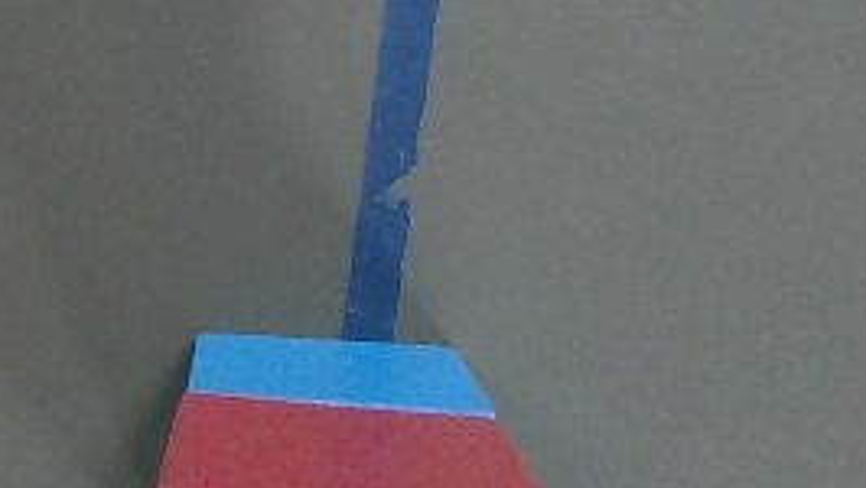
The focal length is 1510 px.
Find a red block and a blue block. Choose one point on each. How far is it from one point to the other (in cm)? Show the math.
Red block: at (252, 463), depth ≈ 20.1 cm
Blue block: at (405, 379), depth ≈ 25.2 cm
Difference in the image plane ≈ 2.6 cm
Depth difference = 25.2 − 20.1 = 5.1 cm
Distance = √(difference in the image plane² + depth difference²) = √(2.6² + 5.1²) = 5.7 cm
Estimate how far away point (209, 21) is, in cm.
28.0
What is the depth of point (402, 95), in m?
0.280
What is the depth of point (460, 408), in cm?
23.5
